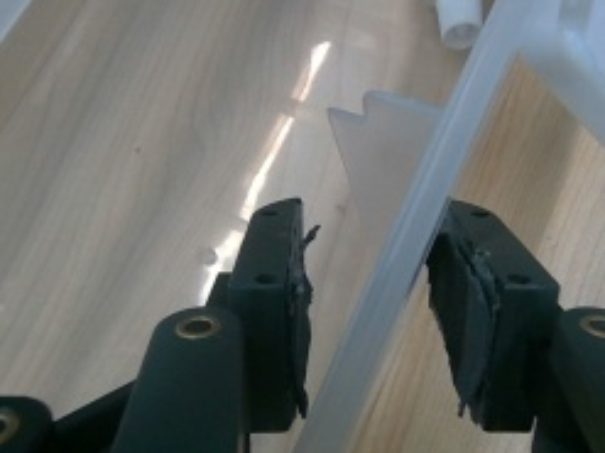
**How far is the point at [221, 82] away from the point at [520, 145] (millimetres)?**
110 millimetres.

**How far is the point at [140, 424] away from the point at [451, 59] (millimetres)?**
170 millimetres.

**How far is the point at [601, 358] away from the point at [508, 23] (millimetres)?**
54 millimetres.

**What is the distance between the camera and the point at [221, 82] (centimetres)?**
20.4 centimetres.

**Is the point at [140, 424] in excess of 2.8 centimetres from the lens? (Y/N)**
Y.

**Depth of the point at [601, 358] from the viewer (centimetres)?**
6.3 centimetres.

